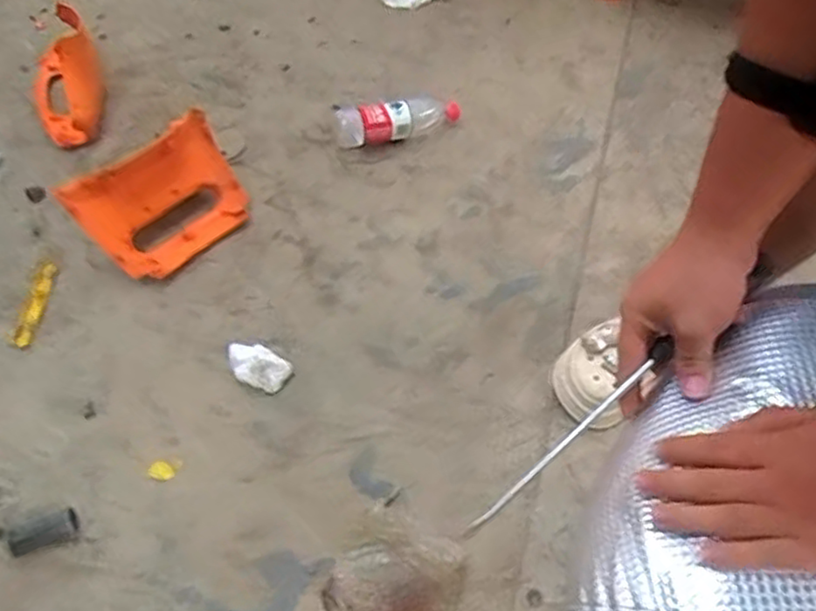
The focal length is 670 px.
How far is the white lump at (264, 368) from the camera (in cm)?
91.4
